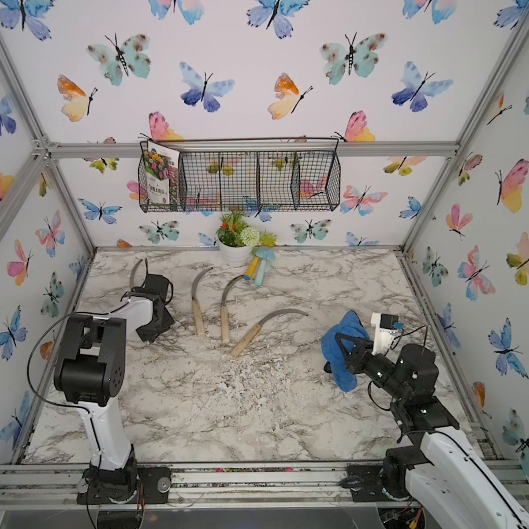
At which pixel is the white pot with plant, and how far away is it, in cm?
(237, 240), 107.1 cm
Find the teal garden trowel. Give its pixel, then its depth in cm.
(265, 252), 119.1 cm
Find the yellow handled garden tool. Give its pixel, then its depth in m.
(252, 267), 1.154 m
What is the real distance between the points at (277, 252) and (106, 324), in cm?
79.9
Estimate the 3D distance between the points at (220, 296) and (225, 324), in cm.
12.1
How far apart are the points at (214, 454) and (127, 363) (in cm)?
34.9
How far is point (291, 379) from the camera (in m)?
0.917
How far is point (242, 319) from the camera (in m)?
1.043
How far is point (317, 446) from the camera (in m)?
0.811
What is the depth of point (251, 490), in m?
0.748
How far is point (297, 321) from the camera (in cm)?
103.8
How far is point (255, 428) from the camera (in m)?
0.837
